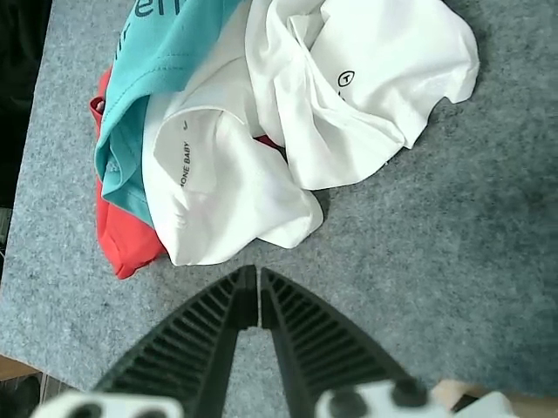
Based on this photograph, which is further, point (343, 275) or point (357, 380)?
point (343, 275)

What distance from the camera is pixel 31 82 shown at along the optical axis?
1.753 ft

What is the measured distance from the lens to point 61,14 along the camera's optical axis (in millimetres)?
417

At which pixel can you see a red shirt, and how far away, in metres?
[123,236], 0.268 metres

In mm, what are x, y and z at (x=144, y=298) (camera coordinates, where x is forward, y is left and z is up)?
(318, 107, -71)

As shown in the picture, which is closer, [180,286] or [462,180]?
[462,180]

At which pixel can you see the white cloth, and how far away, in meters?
[349,87], 0.228 meters

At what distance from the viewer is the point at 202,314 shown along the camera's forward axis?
0.345 ft

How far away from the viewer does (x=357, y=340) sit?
0.09m

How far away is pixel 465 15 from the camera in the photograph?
234 millimetres

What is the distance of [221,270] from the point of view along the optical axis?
289mm

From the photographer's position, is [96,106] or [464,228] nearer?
[464,228]

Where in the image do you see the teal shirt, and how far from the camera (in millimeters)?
(149,52), 196 millimeters

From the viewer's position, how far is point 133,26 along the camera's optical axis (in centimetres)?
20.8

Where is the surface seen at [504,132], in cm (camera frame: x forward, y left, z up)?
(21.7, -12.5, 4.2)

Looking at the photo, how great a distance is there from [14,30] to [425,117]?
17.64 inches

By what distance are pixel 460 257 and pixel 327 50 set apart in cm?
14.2

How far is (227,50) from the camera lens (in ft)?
0.70

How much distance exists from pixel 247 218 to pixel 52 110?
0.29 meters

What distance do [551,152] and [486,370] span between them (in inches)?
4.66
